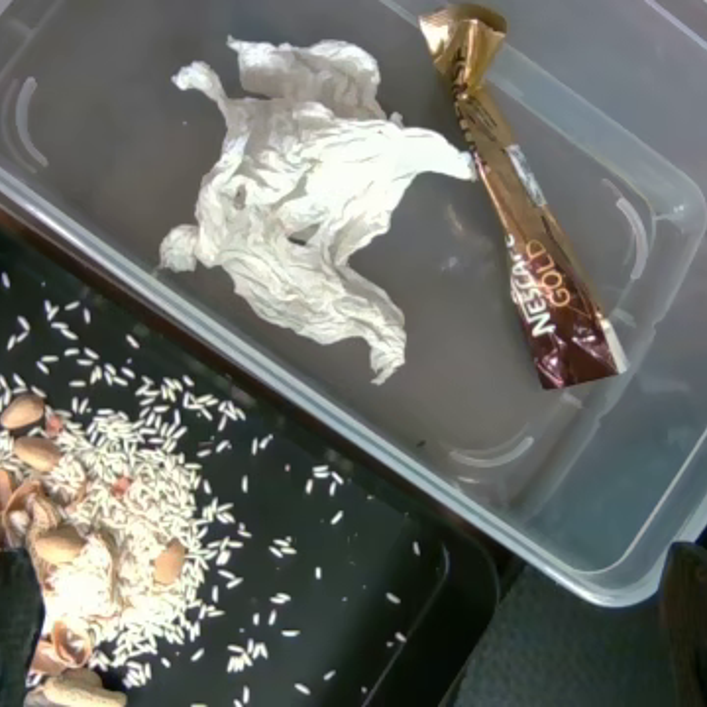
(1) If the hand keeps moving straight where it points, how far until the fingertips are level with the gold-brown wrapper? Give it in cm. Round it.
Solution: Approximately 17 centimeters
(2) If the hand keeps moving straight where it points, how far until the fingertips are level with the white tissue? Give it in cm. Round it.
Solution: Approximately 18 centimeters
(3) sideways and vertical correction to aim the gripper at the white tissue? Give it in cm. Round it.
Solution: 1 centimeter left, 3 centimeters up
(4) State whether the gold-brown wrapper appears left or right of the gripper.
Solution: Right
